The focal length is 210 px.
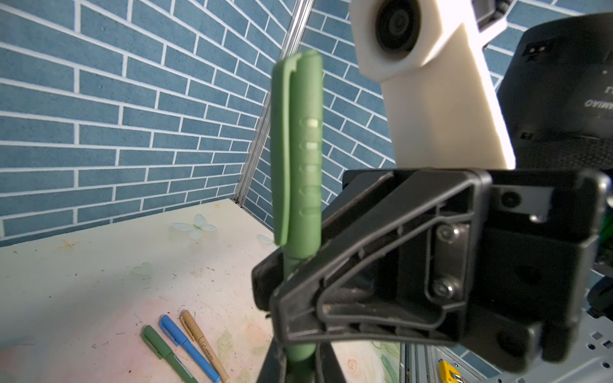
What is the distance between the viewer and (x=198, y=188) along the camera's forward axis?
65.6cm

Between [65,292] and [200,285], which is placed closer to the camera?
[65,292]

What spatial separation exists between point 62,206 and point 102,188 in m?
0.07

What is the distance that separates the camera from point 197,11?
41.3cm

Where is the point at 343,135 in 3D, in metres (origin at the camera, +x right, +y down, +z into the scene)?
(0.132, -0.196, 0.645)

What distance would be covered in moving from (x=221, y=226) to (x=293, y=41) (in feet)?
1.82

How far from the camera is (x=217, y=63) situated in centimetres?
50.0

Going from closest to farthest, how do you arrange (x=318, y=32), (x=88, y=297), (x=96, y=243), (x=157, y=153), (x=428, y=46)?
(x=428, y=46), (x=88, y=297), (x=96, y=243), (x=157, y=153), (x=318, y=32)

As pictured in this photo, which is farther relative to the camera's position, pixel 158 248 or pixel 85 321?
pixel 158 248

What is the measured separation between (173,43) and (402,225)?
0.52m

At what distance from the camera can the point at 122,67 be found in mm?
366

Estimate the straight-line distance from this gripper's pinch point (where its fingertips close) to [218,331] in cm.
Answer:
37.4

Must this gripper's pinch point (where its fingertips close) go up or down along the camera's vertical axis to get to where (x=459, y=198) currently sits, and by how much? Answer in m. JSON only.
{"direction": "up", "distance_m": 0.053}

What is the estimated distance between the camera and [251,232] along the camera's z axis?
683 mm

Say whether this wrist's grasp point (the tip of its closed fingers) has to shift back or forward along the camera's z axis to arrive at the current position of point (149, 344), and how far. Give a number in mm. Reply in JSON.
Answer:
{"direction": "forward", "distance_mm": 235}

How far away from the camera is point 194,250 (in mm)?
523

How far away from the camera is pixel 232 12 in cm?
46.7

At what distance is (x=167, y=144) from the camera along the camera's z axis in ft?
1.65

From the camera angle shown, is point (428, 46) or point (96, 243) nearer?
point (428, 46)

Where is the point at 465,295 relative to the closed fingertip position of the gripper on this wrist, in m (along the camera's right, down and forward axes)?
(0.059, -0.020, -0.018)

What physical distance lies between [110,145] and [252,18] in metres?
0.41

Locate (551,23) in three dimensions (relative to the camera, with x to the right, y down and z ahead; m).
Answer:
(0.136, -0.092, 0.117)

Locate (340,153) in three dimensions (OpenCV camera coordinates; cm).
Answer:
(12.4, -14.7, 65.8)

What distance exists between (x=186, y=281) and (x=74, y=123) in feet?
1.05

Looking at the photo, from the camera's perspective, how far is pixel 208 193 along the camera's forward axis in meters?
0.71

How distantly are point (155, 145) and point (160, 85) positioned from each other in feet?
0.39

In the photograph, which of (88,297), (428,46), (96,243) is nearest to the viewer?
(428,46)
